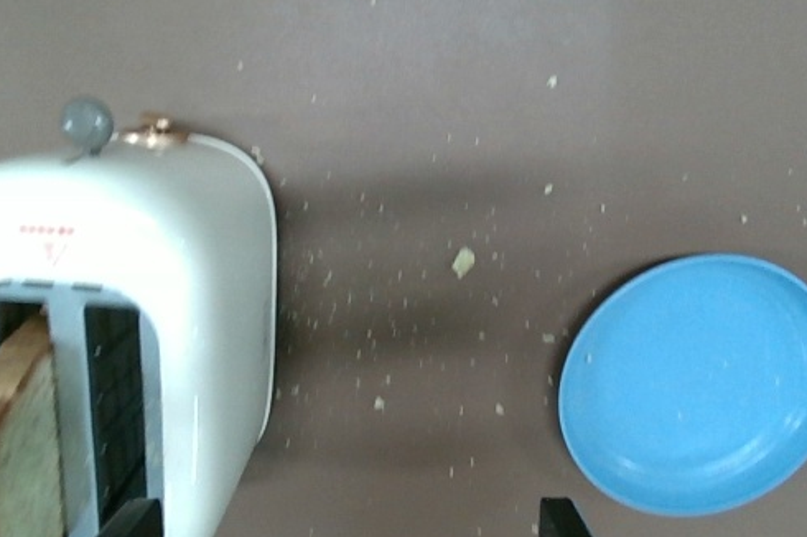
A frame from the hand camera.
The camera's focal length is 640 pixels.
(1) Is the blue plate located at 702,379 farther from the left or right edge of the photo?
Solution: left
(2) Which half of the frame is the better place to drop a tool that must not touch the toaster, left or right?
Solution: right
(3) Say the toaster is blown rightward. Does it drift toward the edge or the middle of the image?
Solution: the middle
